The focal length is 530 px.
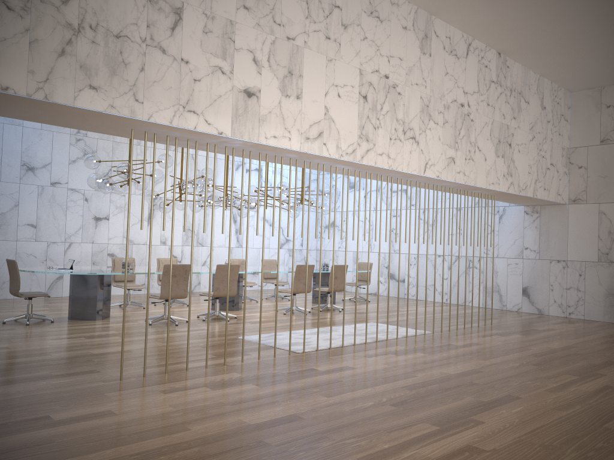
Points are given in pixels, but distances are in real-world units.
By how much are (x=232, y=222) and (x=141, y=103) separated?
34.2 ft

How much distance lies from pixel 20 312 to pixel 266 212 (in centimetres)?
803

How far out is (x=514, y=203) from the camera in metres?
12.0

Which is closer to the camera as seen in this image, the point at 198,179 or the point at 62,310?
the point at 62,310

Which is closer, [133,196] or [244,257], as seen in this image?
[133,196]

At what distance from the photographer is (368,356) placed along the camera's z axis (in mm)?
6695

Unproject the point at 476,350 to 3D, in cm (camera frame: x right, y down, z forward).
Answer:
(236, 167, 737)

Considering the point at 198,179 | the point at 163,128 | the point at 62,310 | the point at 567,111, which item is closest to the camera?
the point at 163,128

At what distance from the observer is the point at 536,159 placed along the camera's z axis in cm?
1067

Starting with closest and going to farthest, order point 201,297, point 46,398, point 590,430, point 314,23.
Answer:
1. point 590,430
2. point 46,398
3. point 314,23
4. point 201,297

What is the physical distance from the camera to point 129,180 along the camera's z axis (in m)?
5.20

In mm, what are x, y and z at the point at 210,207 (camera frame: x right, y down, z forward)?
(-1853, -433, 10239)

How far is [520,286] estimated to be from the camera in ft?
41.0

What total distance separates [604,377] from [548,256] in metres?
6.45

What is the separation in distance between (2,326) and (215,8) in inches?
225

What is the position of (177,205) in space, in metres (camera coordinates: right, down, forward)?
(-2.61, -0.49, 10.74)

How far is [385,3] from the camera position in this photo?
7.43m

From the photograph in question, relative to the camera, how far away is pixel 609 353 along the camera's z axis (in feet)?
24.6

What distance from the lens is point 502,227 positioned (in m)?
12.9

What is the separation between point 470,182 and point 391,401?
5.23m

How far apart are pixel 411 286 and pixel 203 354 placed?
929cm

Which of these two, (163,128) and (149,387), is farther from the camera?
(163,128)

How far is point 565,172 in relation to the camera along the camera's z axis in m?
11.7
